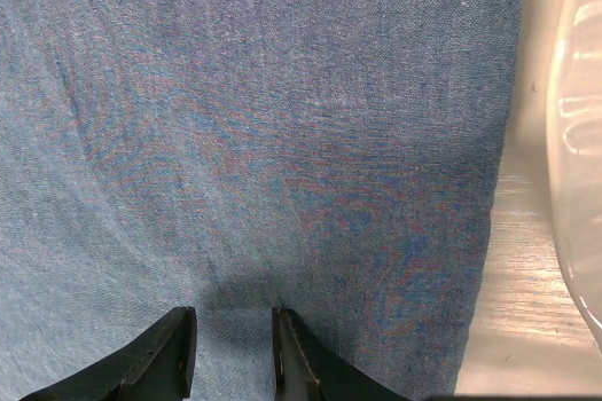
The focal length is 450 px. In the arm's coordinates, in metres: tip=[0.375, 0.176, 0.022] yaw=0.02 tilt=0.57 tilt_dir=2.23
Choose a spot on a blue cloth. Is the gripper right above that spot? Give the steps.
Blue cloth: pixel (100, 160)
Where the gripper would land: (236, 314)
Offset right in the picture ~ -0.047 m
Offset up in the picture ~ 0.049 m
Picture right, in the arm's axes = (cos(yaw), sin(yaw)) = (cos(0.02), sin(0.02)) = (1.000, 0.020)
Picture up, in the arm's axes = (-sin(yaw), cos(yaw)) = (-0.020, 1.000)
Move = offset right * picture right + offset up * picture up = -0.047 * (1.000, 0.020) + 0.049 * (-0.020, 1.000) = (-0.048, 0.048) m
Target = tip + move = (0.375, 0.176) + (-0.048, 0.048) = (0.327, 0.224) m
Length of the move = sqrt((-0.048)**2 + 0.048**2) = 0.068 m
Lined up (within 0.02 m)? 0.068 >= 0.02, so no
